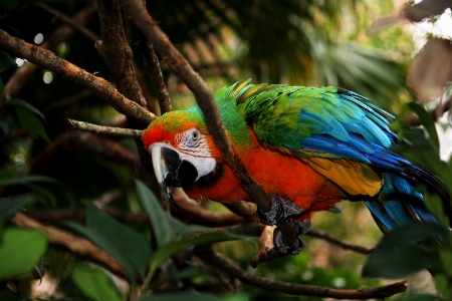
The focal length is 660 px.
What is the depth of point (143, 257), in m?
0.919
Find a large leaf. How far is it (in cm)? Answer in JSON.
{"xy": [188, 243], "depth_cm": 91.8}
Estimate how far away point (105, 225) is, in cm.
92.5
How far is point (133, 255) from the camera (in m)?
0.918
